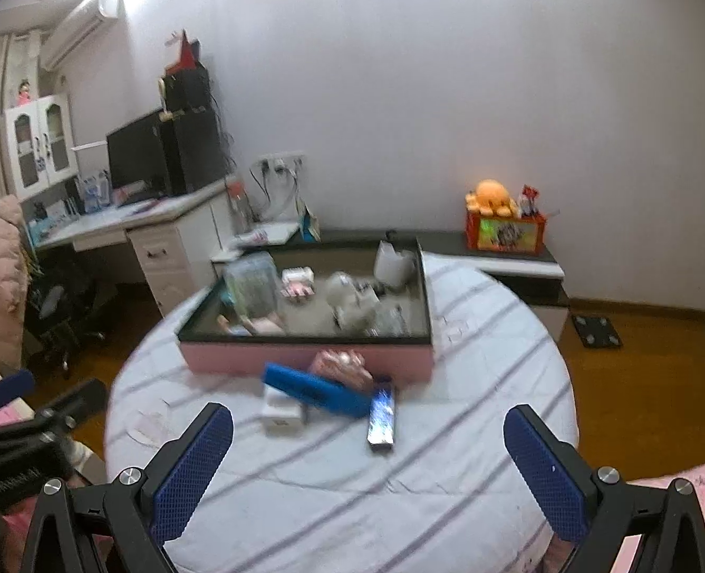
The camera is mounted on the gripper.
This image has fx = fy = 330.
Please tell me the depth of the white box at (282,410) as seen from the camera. Depth: 10.9 in.
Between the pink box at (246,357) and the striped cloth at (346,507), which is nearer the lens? The striped cloth, it seems.
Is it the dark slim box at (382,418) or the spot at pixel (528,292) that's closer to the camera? the dark slim box at (382,418)
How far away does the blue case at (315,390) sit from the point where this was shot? Depth: 11.0 in.
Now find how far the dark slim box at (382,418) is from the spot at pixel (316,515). It's about 4.1 in.
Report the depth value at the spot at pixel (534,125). Looks like 45.1 in.
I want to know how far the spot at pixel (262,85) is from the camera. Looks like 50.5 in.
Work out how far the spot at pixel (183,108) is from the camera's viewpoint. Close to 44.2 in.
